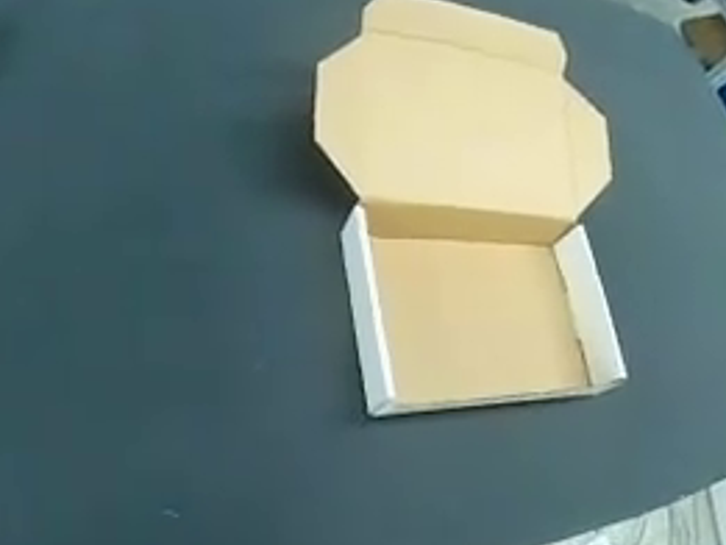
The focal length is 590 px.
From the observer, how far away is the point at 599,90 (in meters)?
0.657

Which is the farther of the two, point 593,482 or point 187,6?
point 187,6

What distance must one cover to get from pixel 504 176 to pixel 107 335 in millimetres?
316

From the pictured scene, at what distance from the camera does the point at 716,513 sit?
1.338m

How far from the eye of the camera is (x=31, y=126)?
412 millimetres

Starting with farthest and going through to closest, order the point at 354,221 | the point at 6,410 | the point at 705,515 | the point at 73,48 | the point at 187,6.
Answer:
the point at 705,515 → the point at 187,6 → the point at 73,48 → the point at 354,221 → the point at 6,410

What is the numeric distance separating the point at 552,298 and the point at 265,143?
0.270 m

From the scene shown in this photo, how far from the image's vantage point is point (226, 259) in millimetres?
408

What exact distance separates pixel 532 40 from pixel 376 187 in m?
0.203

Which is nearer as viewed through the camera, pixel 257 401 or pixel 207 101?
pixel 257 401

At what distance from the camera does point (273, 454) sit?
356 mm

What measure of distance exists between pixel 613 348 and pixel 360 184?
23.2 cm

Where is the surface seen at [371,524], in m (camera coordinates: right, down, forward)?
(0.003, 0.161, 0.353)

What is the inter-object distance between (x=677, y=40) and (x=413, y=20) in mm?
637

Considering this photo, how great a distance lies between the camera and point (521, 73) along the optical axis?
1.559 feet

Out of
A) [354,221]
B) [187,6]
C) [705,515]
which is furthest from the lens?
[705,515]

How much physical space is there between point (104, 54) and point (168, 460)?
1.166ft

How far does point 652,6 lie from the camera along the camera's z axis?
2548 millimetres

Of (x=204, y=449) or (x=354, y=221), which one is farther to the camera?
(x=354, y=221)

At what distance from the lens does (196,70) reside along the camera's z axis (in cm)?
47.9

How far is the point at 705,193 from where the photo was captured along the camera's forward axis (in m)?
0.646

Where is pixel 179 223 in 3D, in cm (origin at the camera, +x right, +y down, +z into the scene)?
(-13.1, -4.0, 41.0)

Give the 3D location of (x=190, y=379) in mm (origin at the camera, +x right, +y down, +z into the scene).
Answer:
(-112, 64, 363)
